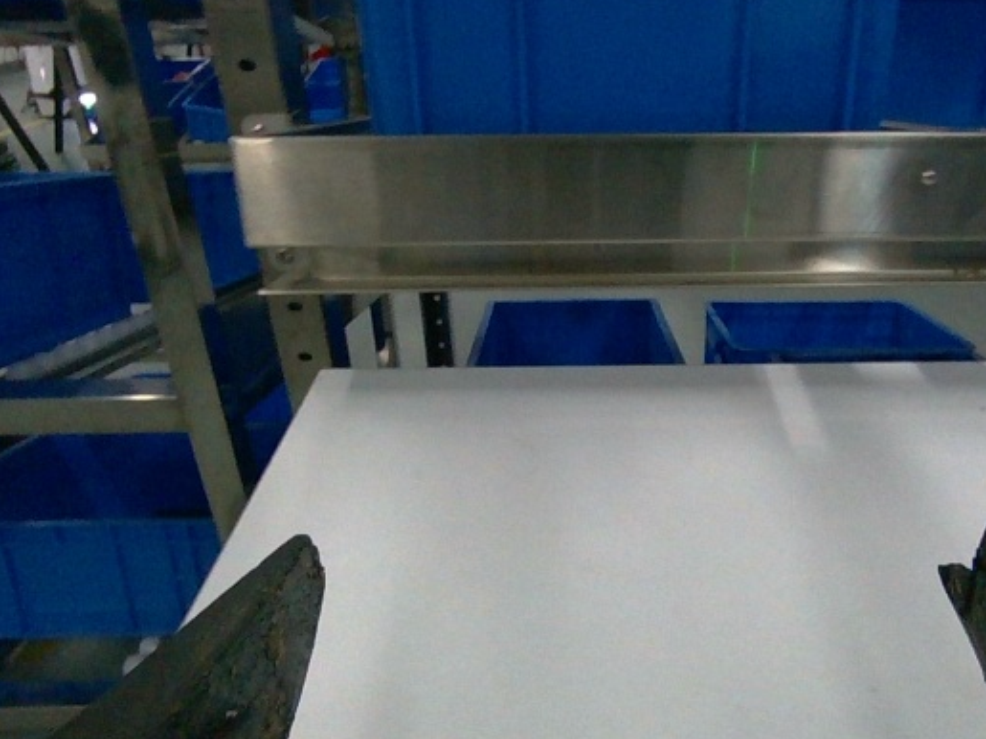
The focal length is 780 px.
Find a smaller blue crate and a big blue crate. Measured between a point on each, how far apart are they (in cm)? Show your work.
Smaller blue crate: at (642, 343), depth ≈ 159.4 cm
Big blue crate: at (510, 22), depth ≈ 46.7 cm
Offset in the image plane ≈ 21.0 cm
Depth offset = 159.4 - 46.7 = 112.7 cm
Straight-line distance = √(offset in the image plane² + depth offset²) = √(21.0² + 112.7²) = 114.6 cm
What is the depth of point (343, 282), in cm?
54.5
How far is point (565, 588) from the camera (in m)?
0.404
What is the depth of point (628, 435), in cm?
52.5
